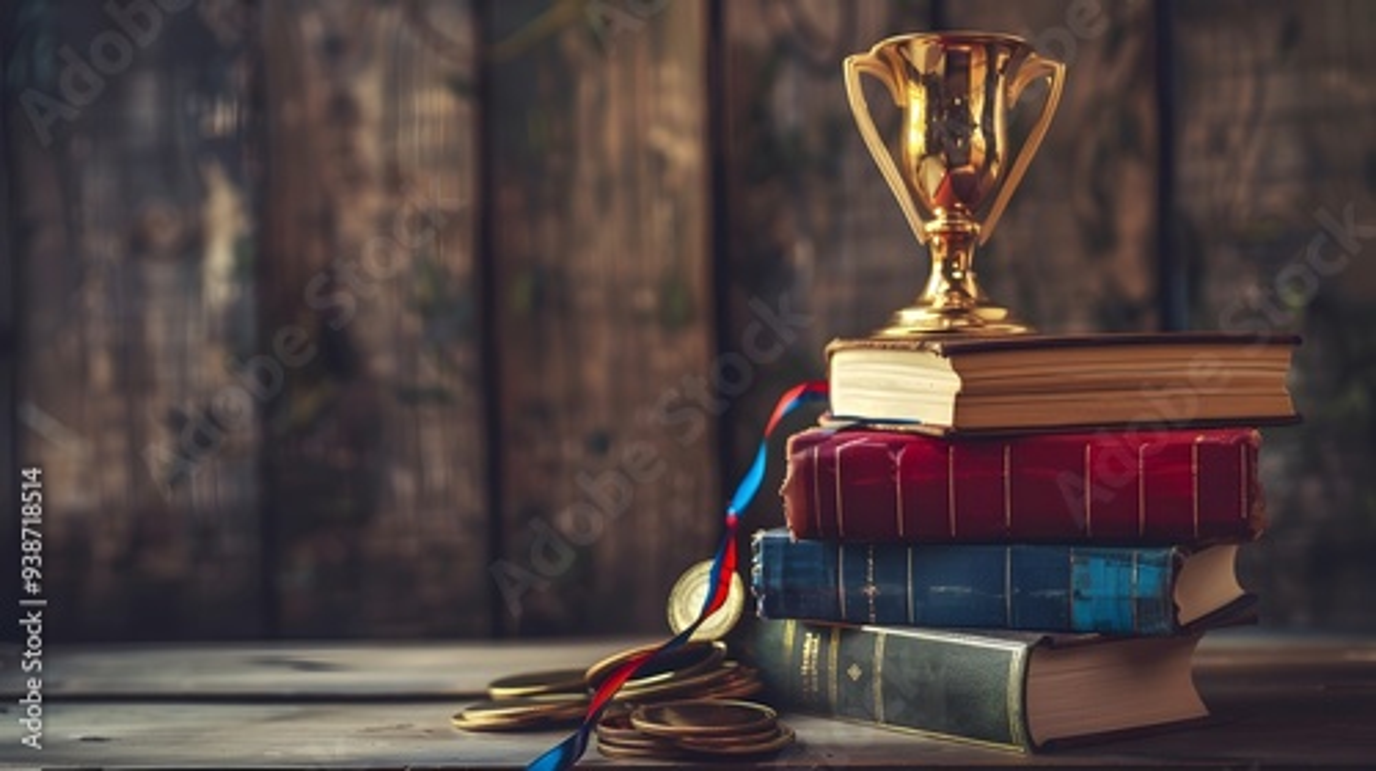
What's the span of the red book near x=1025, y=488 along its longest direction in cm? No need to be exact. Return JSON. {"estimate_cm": 21}
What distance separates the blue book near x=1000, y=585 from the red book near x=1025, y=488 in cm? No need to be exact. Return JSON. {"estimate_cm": 4}
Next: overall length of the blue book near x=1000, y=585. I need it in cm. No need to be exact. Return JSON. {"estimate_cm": 23}
